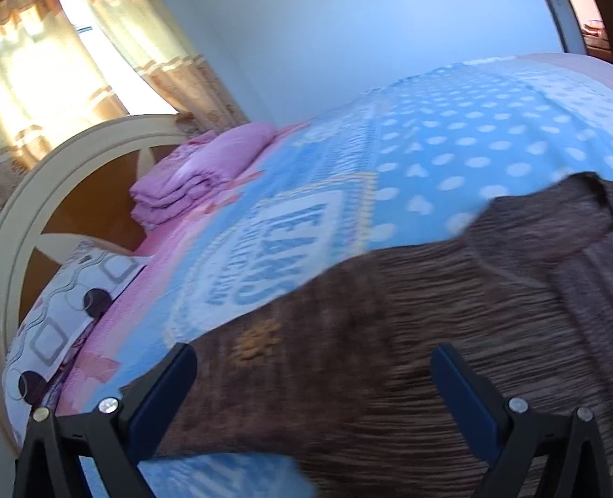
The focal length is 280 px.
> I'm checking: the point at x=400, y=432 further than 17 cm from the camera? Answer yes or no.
no
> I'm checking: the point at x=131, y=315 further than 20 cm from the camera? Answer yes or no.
yes
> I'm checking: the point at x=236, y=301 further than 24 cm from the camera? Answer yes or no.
yes
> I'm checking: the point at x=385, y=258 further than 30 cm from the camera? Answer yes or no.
no
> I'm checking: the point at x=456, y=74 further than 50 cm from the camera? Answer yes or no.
yes
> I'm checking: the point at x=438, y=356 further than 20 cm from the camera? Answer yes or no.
no
